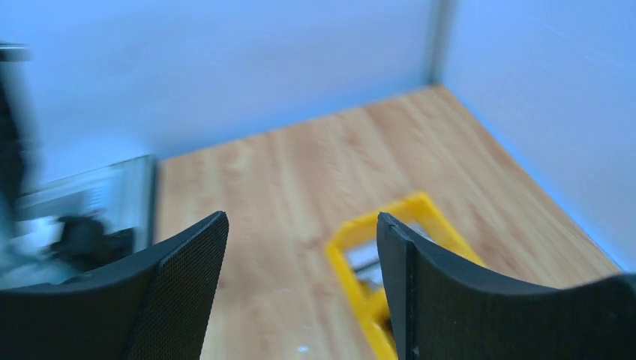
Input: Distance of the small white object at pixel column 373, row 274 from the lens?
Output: It's roughly 49.6cm from the lens.
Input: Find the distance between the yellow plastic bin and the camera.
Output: 43.0cm, roughly.
